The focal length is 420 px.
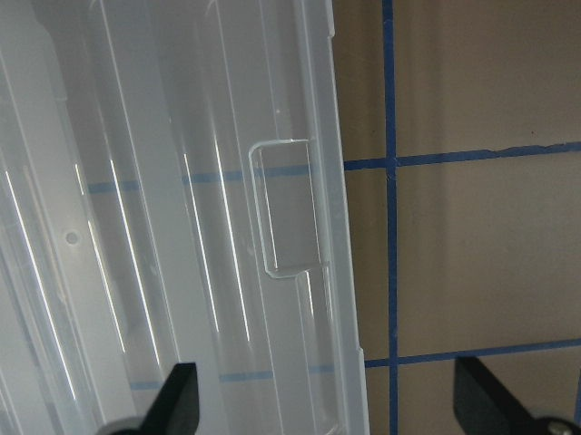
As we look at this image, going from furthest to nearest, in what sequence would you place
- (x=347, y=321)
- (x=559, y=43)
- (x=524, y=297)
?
(x=524, y=297) > (x=559, y=43) > (x=347, y=321)

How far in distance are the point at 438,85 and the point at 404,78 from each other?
0.119 ft

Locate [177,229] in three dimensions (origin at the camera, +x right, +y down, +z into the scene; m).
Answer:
(-0.121, 0.015, 0.429)

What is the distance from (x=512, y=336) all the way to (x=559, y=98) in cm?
27.6

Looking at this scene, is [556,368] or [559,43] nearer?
[559,43]

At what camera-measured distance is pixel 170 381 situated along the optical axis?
130 mm

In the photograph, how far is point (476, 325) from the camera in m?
0.495

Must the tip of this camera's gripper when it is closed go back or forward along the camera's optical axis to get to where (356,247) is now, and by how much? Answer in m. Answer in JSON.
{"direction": "forward", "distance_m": 0.303}

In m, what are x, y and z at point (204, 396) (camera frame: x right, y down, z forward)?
(-0.102, 0.204, 0.468)

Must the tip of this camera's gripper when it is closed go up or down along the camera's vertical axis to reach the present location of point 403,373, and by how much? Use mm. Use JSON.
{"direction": "down", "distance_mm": 133}

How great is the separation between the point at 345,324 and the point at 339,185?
10.8cm

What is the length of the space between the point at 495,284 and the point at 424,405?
0.177 meters

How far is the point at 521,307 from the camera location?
49.2 centimetres

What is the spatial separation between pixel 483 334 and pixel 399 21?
0.365 metres

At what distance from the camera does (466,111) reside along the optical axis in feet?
1.405

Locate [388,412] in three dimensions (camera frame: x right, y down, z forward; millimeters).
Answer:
(115, 248, 522)

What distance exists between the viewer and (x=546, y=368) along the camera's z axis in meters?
0.516

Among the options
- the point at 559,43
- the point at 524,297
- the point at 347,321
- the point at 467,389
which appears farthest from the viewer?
the point at 524,297

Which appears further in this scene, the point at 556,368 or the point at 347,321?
the point at 556,368

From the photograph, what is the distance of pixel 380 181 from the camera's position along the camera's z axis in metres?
0.444

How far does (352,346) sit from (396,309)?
226mm

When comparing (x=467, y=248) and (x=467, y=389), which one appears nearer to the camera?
(x=467, y=389)

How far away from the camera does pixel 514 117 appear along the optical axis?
0.432 meters

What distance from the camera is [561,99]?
42.9cm

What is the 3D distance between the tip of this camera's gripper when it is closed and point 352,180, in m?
0.303

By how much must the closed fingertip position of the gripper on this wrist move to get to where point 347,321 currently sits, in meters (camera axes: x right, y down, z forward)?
(0.025, 0.014, 0.131)

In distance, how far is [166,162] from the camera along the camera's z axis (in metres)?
0.413
